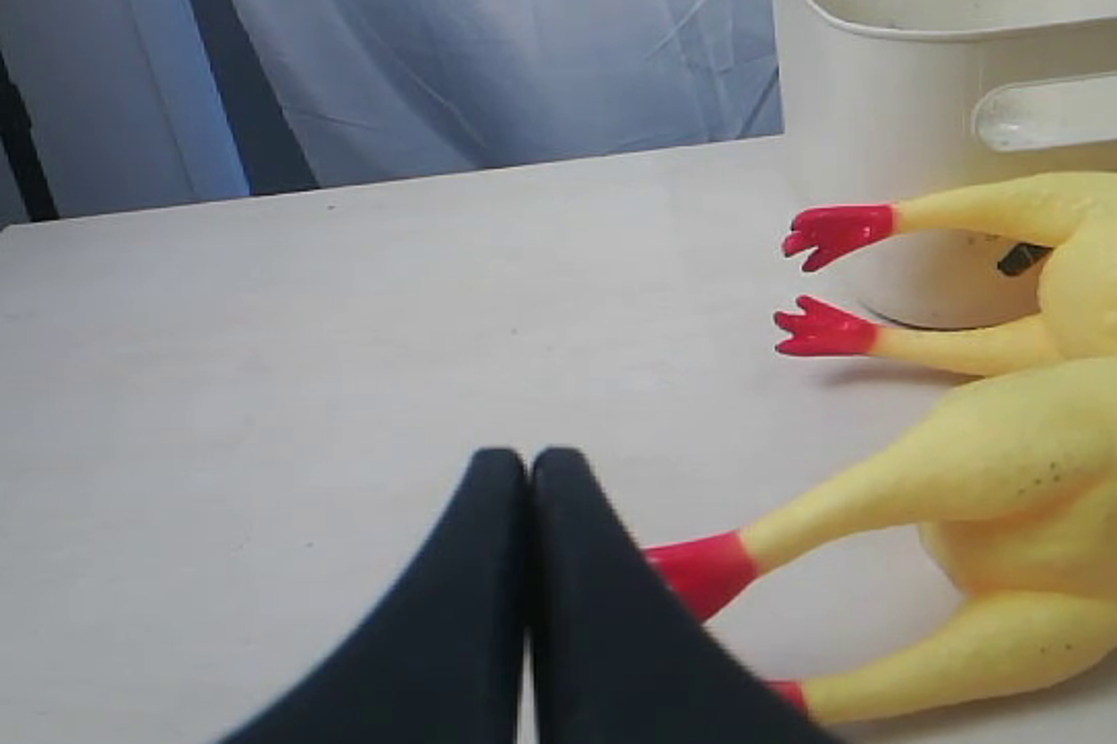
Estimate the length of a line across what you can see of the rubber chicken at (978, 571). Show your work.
Physical size ≈ 8.2 cm
Opposite edges: (906, 435), (1039, 686)
Size in the image = √((1039 - 906)² + (686 - 435)²) = 284 px
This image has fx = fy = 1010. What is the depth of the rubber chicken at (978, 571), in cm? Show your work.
Depth = focal length · physical size / size in the image = 1010 · 8.2 / 284 = 29.2 cm
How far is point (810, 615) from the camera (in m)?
0.337
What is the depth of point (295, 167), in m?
1.011
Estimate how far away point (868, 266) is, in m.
0.466
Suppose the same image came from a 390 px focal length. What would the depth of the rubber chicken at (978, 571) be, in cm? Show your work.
Depth = focal length · physical size / size in the image = 390 · 8.2 / 284 = 11.3 cm
